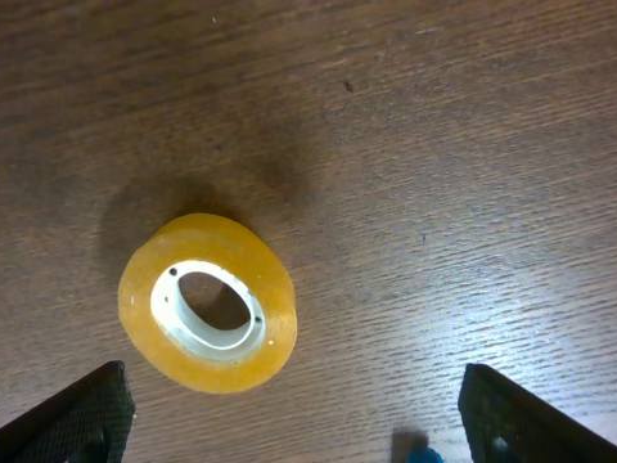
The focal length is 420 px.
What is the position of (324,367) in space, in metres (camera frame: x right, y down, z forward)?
(0.006, 0.052, 0.159)

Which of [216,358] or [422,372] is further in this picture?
[422,372]

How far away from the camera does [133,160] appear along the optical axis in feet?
0.431

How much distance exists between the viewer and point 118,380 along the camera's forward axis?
87mm

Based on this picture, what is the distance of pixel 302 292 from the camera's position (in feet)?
0.489

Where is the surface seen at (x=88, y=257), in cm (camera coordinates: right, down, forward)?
(-7.5, 0.9, 14.0)

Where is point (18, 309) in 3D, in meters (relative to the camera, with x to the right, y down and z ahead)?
(-0.102, 0.027, 0.144)

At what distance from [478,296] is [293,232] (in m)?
0.073

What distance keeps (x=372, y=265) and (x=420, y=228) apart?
0.84 inches

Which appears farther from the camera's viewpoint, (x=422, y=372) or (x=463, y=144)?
(x=422, y=372)

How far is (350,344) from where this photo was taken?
0.514 feet

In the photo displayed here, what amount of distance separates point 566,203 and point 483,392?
0.093m

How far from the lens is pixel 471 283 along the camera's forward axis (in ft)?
0.501

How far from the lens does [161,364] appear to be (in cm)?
13.2

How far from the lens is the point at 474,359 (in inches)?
6.40

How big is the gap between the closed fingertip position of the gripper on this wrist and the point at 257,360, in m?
0.042

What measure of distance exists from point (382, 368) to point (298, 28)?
123 mm

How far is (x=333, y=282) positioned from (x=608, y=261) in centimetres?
10.2

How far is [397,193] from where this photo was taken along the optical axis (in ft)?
0.463

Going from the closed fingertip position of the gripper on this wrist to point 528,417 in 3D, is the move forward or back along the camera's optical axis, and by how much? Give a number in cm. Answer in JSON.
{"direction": "back", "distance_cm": 2.5}

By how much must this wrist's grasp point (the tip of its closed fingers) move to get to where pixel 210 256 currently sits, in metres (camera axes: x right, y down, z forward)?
(-0.027, -0.027, 0.028)

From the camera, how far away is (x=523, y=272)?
0.153 meters

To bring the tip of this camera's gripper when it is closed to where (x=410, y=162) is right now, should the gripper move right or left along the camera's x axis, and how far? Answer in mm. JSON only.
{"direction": "right", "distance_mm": 36}

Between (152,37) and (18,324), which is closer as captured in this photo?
(152,37)
